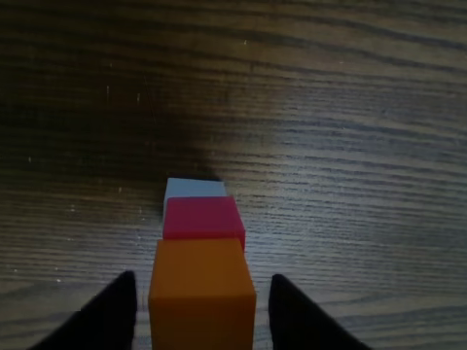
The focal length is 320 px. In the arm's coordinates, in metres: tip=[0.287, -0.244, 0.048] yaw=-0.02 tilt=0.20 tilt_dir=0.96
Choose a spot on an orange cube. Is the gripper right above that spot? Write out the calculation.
Orange cube: at (201, 291)
Where the gripper would land: (199, 292)
Offset right in the picture ~ 0.000 m
Offset up in the picture ~ 0.014 m
Picture right, in the arm's axes = (cos(yaw), sin(yaw)) = (cos(-0.02), sin(-0.02)) = (1.000, -0.020)
Picture up, in the arm's axes = (-sin(yaw), cos(yaw)) = (0.020, 1.000)
Move = offset right * picture right + offset up * picture up = 0.000 * (1.000, -0.020) + 0.014 * (0.020, 1.000) = (0.000, 0.014) m
Target = tip + move = (0.287, -0.244) + (0.000, 0.014) = (0.287, -0.230) m
Length of the move = sqrt(0.000**2 + 0.014**2) = 0.014 m
Lined up (within 0.02 m)? 0.014 < 0.02, so yes
